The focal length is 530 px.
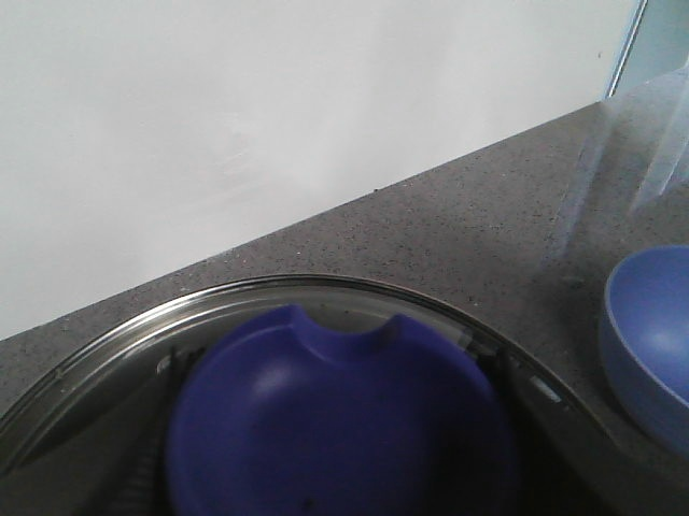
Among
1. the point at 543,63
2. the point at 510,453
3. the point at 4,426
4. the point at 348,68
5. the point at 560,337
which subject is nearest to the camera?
the point at 510,453

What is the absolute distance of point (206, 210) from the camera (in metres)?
0.40

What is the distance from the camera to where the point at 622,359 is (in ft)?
0.96

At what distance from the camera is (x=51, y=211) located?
32.8cm

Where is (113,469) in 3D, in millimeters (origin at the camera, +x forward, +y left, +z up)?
(67, 29, -29)

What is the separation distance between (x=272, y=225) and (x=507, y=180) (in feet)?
0.80

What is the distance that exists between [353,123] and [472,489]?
0.39 m

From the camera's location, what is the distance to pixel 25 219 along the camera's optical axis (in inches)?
12.65

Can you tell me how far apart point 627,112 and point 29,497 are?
74.5cm

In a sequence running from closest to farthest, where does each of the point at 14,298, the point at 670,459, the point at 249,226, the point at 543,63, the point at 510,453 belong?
the point at 510,453, the point at 670,459, the point at 14,298, the point at 249,226, the point at 543,63

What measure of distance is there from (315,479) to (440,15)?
0.42 metres

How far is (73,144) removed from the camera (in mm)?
314

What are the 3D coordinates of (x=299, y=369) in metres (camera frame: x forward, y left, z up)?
(0.100, 0.009, -0.025)

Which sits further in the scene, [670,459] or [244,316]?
[670,459]

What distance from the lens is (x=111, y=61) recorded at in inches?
11.89

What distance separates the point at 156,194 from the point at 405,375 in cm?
30.8

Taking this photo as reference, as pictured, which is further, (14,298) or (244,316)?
(14,298)

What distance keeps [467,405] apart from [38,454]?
4.46 inches

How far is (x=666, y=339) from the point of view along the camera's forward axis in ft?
1.15

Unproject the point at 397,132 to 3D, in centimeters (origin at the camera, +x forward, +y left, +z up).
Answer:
(48.8, -4.8, 9.6)

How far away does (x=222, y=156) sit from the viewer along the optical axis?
384mm

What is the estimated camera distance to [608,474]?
68mm
